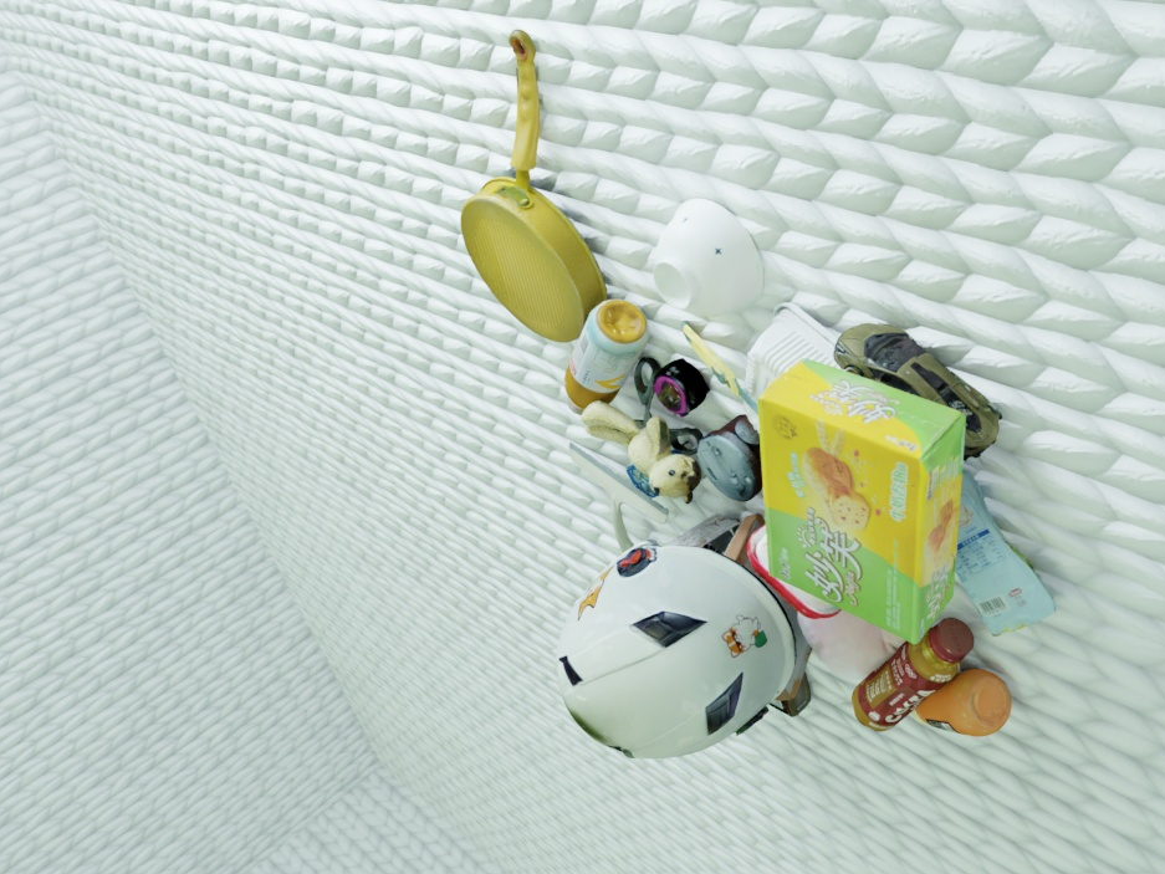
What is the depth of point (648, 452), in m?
1.232
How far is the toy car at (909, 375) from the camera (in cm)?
94.8
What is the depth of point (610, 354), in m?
1.243
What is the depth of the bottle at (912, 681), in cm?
115.0
